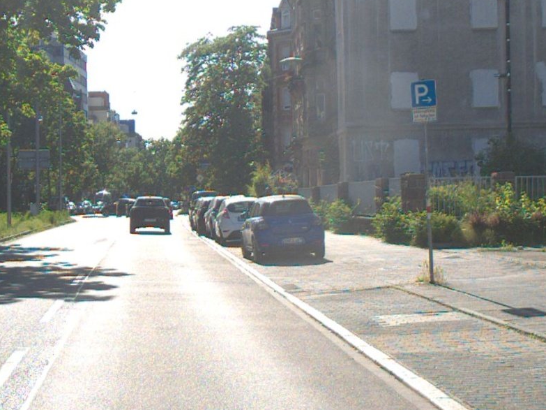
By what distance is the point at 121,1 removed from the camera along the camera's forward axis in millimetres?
33701

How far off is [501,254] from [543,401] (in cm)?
1612

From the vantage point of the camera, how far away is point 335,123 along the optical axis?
60703 mm

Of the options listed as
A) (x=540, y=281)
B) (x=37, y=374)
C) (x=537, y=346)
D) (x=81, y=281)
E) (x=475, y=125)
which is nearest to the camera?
(x=37, y=374)

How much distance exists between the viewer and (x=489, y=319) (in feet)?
45.6

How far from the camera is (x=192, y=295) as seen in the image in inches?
710

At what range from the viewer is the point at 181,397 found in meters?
8.77

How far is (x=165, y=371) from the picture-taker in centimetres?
995

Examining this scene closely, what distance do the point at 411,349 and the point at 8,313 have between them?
5.55 metres

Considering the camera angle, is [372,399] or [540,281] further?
[540,281]

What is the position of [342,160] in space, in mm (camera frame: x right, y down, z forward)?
(3463, -2164, 57473)

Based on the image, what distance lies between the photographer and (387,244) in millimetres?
31340

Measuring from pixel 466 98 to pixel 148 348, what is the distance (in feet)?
151

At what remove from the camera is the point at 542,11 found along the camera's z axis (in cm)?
5619

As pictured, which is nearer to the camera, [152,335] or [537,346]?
[537,346]

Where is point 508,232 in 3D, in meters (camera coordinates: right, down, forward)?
(5.98, 0.68, 29.32)

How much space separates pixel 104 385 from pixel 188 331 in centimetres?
402

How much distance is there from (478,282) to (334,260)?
7.88 metres

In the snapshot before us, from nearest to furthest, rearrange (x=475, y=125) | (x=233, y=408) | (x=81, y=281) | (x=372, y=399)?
(x=233, y=408), (x=372, y=399), (x=81, y=281), (x=475, y=125)

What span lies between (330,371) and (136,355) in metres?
1.97

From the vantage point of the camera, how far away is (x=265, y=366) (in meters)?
10.5

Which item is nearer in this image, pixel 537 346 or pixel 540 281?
pixel 537 346

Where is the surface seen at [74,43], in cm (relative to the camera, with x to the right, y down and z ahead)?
(-545, -423, 3071)
